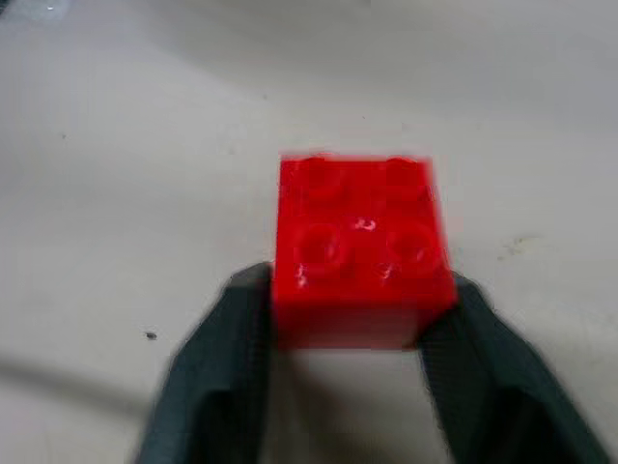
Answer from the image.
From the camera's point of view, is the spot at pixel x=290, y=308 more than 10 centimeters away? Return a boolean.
False
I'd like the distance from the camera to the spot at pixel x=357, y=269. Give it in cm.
Close to 7.2 centimeters.
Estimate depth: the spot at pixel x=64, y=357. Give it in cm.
Maybe 8.9 centimeters.
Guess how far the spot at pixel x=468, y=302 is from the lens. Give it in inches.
Depth: 3.0 inches.
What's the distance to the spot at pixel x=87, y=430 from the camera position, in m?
About 0.081 meters from the camera.
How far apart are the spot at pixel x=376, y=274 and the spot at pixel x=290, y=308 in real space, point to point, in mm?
Around 18 millimeters, point to point.
